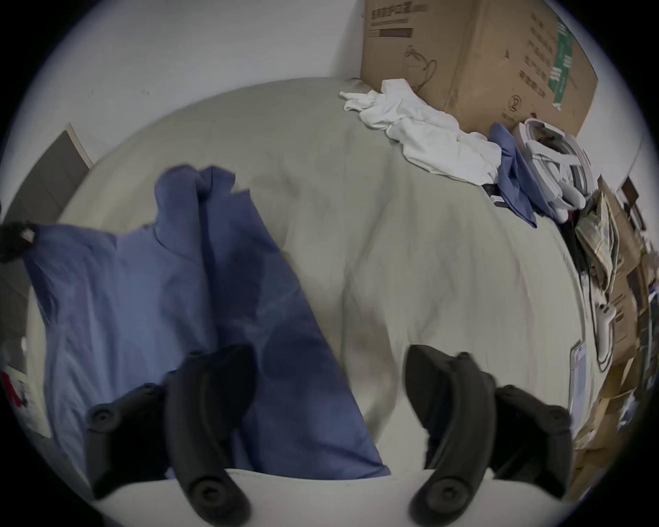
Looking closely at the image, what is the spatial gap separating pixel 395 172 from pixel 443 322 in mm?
168

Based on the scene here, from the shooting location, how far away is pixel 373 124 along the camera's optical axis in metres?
0.259

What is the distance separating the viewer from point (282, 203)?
173 millimetres

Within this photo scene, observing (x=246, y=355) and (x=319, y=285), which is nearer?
(x=246, y=355)

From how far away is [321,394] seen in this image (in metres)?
0.100

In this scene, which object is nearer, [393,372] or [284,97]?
[393,372]

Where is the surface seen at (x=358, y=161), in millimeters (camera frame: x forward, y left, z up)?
(208, -34, 120)

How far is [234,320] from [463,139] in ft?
1.159

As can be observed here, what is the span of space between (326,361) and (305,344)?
0.055 feet

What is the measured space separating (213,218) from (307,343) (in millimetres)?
118

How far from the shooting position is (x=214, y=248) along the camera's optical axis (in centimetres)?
12.9

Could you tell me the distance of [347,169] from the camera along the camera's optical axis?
0.200 metres

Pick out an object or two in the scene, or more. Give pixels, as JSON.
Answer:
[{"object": "shirt", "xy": [141, 285]}]

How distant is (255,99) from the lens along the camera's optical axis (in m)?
0.362

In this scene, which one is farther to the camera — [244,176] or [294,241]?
[244,176]

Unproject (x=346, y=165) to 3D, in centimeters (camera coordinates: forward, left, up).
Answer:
(20.3, -2.0, 11.1)

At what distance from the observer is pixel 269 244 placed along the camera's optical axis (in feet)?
0.455

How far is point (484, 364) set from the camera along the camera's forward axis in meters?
0.109
